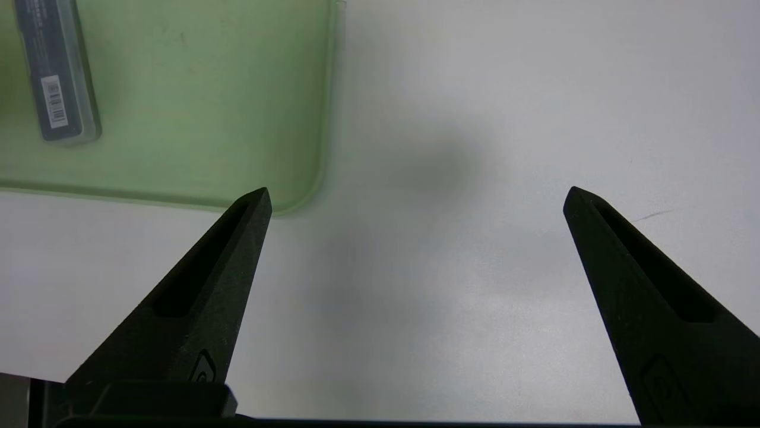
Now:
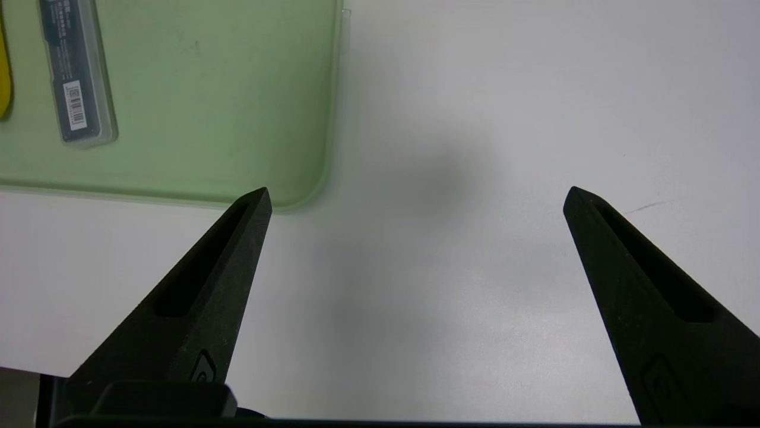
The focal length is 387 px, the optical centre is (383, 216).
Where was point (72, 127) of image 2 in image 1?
[52, 125]
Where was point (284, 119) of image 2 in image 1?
[276, 119]
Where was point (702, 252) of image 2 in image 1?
[706, 261]
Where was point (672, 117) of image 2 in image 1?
[681, 121]
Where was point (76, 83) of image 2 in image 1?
[55, 78]
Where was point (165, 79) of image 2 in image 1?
[150, 74]
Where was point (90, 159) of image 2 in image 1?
[73, 157]
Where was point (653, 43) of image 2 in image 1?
[664, 42]
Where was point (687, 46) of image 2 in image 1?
[700, 46]
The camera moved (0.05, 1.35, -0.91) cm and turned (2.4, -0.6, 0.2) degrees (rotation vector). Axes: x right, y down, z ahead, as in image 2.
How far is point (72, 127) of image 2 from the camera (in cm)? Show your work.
Same point in image 1: (52, 125)
Lens distortion: small
With the camera's turn undone = (52, 125) rotated by (-2.4, 0.6, -0.2) degrees = (62, 144)
Disparity in y = 144 − 127 = 17 px
Pixels from centre = 144 − 216 = -72 px
Depth = (focal length × move down − pixels from centre × move ahead) / disparity = (387 × 1.35 − (-72) × (-0.91)) / 17 = (522.45 − 65.52) / 17 = 456.93 / 17 = 26.9 cm
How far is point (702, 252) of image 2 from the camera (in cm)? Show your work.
Same point in image 1: (706, 261)
Lens distortion: small
With the camera's turn undone = (706, 261) rotated by (-2.4, 0.6, -0.2) degrees = (715, 277)
Disparity in y = 277 − 252 = 25 px
Pixels from centre = 277 − 216 = 61 px
Depth = (focal length × move down − pixels from centre × move ahead) / disparity = (387 × 1.35 − 61 × (-0.91)) / 25 = (522.45 − (-55.51)) / 25 = 577.96 / 25 = 23.1 cm
